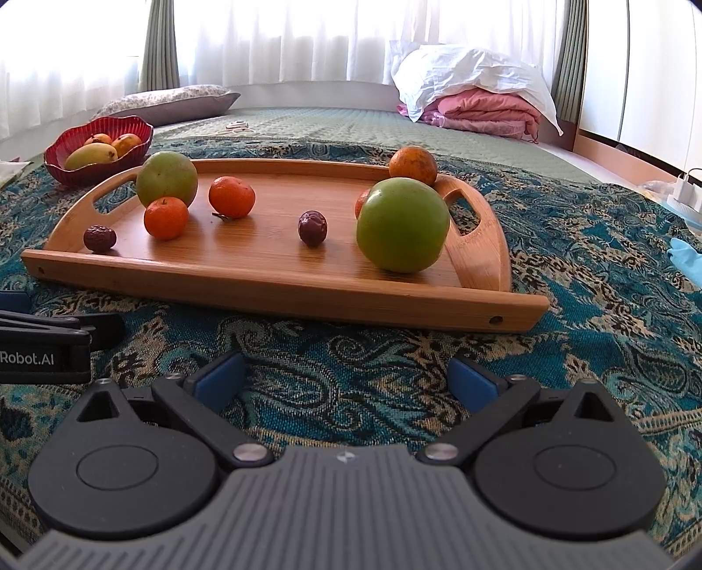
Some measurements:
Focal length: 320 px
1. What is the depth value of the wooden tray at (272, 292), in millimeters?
Depth: 164 mm.
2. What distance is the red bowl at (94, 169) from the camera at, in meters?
Its depth is about 0.381 m.
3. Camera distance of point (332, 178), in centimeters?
It's about 37.1 cm away.
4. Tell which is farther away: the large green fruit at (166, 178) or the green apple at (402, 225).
The large green fruit is farther.
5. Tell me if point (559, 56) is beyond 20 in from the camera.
Yes
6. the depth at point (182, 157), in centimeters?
Looks like 24.4 cm.
